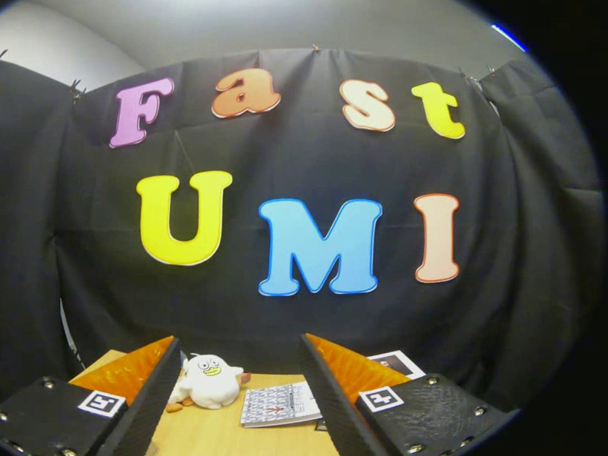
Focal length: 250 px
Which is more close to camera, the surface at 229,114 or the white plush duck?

the white plush duck

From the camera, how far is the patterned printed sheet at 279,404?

52.0 cm

